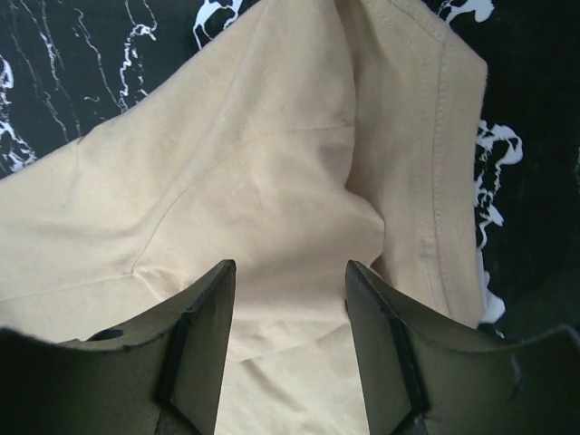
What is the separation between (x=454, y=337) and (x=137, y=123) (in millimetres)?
200

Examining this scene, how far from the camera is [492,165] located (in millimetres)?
150

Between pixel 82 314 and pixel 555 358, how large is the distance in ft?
1.34

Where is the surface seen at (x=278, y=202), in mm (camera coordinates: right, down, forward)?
(-8, -10, 193)

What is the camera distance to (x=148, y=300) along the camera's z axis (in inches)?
11.55

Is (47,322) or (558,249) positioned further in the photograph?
(47,322)

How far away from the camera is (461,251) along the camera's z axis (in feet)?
0.55

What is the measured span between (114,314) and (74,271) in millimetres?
54

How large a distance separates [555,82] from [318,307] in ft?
0.46

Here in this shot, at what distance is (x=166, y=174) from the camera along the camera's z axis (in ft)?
0.72

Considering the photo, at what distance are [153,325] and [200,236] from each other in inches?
5.97

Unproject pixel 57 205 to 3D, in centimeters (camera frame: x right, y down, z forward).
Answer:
(-18.8, -1.3, 28.0)

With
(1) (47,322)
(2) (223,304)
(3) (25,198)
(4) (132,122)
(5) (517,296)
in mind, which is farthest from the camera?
(1) (47,322)

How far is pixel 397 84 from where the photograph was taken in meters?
0.15

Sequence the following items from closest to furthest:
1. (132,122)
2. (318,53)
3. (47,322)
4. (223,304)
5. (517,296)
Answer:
1. (223,304)
2. (318,53)
3. (517,296)
4. (132,122)
5. (47,322)

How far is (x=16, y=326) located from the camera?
1.452 ft

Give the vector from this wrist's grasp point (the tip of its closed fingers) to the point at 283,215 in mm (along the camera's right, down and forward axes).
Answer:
(-4, -23, 47)

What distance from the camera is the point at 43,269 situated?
0.35m

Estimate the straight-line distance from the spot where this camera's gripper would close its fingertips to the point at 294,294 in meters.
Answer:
0.05

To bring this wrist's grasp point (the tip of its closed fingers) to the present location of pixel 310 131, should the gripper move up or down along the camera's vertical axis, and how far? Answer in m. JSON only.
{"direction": "up", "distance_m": 0.061}

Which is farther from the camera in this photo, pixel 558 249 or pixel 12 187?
pixel 12 187

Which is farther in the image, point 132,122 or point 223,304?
point 132,122

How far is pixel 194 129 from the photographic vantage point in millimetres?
198

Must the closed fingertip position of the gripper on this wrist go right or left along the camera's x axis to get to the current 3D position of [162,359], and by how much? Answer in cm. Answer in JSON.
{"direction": "left", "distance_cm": 2.4}

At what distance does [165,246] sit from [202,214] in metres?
0.05

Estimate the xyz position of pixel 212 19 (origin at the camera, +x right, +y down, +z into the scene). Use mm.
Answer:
(-40, -101, 175)

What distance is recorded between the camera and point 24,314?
417mm
